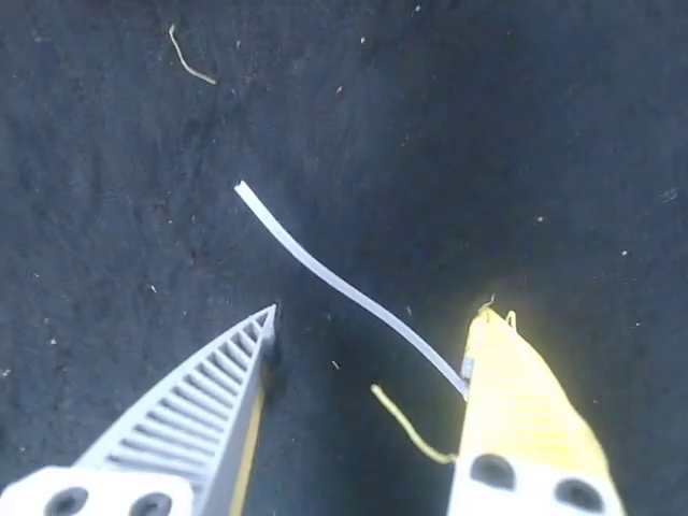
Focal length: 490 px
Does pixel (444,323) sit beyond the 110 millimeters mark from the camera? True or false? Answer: true
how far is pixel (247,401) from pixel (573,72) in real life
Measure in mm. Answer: 162
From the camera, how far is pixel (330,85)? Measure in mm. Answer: 170
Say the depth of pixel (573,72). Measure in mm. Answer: 178
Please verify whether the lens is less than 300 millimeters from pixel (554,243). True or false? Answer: true
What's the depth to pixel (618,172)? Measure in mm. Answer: 176
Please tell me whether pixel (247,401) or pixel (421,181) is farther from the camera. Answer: pixel (421,181)
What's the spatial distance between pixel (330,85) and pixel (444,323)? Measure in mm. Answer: 90
